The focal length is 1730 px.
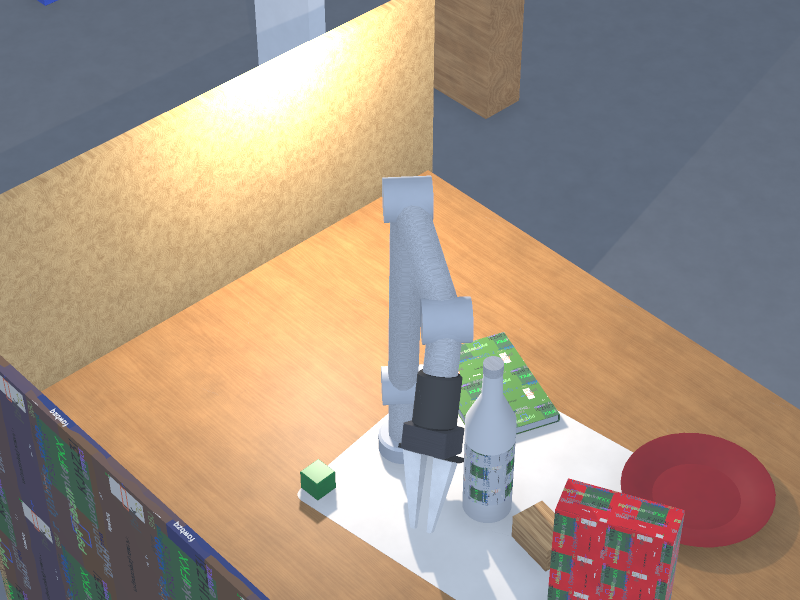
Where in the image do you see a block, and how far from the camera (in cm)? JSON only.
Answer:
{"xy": [535, 532], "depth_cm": 257.4}

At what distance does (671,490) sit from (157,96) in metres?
2.60

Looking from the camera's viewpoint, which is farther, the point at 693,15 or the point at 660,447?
the point at 693,15

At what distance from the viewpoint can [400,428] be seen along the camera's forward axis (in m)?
2.71

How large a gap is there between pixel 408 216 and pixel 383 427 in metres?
0.57

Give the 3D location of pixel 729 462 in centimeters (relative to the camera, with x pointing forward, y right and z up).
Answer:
(272.7, 51.8, -25.5)

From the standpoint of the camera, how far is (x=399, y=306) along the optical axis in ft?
8.09

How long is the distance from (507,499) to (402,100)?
2.814 ft

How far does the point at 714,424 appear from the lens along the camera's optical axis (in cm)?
280.5

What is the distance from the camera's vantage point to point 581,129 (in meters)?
4.76

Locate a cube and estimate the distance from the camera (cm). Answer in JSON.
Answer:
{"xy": [318, 479], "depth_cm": 266.4}

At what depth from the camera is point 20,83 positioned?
492.7 centimetres

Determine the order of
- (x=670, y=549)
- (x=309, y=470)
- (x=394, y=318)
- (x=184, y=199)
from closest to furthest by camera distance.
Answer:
(x=670, y=549) < (x=394, y=318) < (x=309, y=470) < (x=184, y=199)

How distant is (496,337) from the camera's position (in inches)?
115.55

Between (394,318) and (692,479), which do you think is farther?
(692,479)

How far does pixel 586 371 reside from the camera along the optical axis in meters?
2.90

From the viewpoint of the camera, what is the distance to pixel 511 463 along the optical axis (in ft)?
8.48

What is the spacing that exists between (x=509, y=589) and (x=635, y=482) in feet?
0.94

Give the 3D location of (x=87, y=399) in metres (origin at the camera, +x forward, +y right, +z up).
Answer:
(2.850, -0.514, -0.164)
